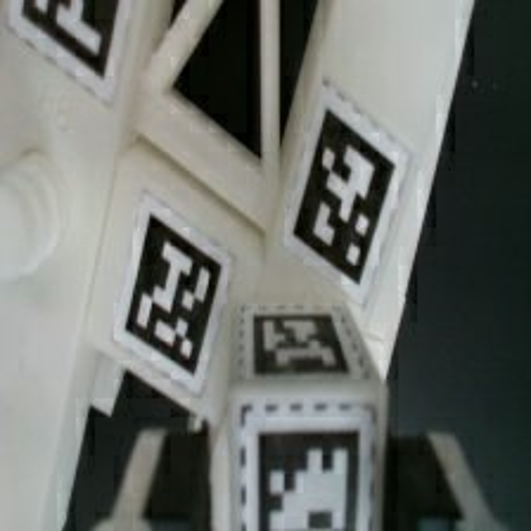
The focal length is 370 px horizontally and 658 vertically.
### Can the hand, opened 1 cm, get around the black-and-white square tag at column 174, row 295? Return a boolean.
False

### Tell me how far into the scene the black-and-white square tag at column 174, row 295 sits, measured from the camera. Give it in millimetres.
101

